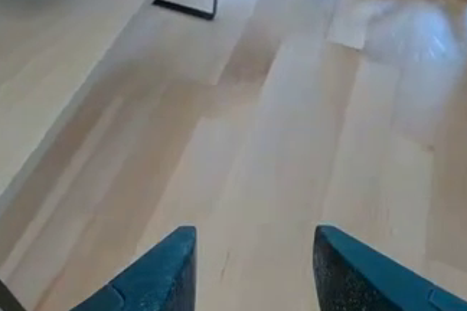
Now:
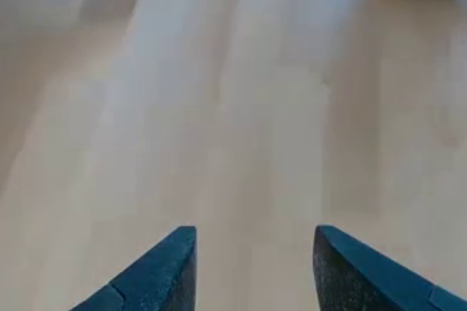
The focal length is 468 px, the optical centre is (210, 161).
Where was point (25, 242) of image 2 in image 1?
hidden
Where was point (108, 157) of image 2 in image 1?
[244, 189]
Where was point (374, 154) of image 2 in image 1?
out of view
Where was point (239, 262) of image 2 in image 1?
hidden
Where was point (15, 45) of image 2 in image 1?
[172, 92]
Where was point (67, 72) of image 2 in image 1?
[212, 117]
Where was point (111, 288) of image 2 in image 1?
on the gripper
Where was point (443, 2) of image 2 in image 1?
out of view
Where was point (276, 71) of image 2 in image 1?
[387, 135]
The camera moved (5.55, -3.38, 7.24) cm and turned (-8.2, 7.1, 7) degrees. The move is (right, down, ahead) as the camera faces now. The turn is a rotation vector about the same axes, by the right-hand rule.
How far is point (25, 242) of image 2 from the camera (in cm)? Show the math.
In image 1: hidden, so can't triangulate
Depth ≈ 32.6 cm
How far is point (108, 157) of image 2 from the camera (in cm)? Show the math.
In image 1: (244, 189)
Lens distortion: small
Without the rotation = (244, 189) rotated by (8.2, -7.1, -7) degrees = (185, 121)
Disparity in x = 185 - 108 = 77 px
Pixels from centre = 185 - 210 = -25 px
Depth = (focal length × move right - pixels from centre × move ahead) / disparity = (468 × 5.55 - (-25) × 7.24) / 77 = (2597.4 - (-181)) / 77 = 2778.4 / 77 = 36.1 cm
